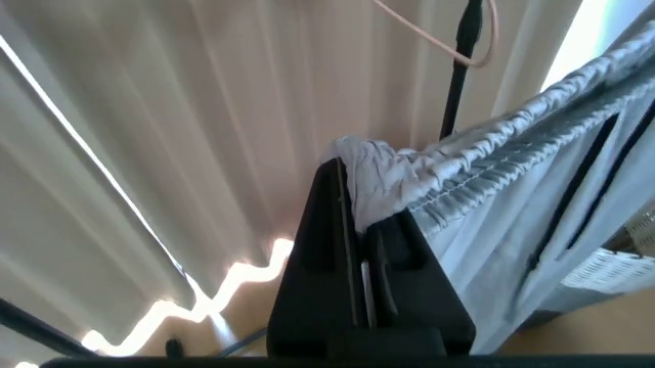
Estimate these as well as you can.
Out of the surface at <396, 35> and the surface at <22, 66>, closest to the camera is the surface at <22, 66>.
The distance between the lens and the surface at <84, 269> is 81.7 cm.
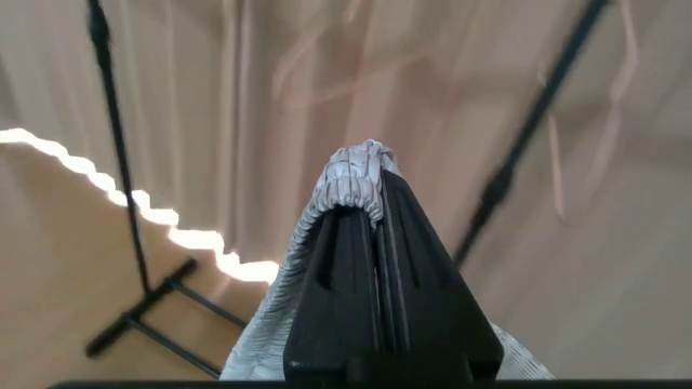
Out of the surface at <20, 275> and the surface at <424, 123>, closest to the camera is the surface at <424, 123>.
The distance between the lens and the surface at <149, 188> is 118.9 cm.
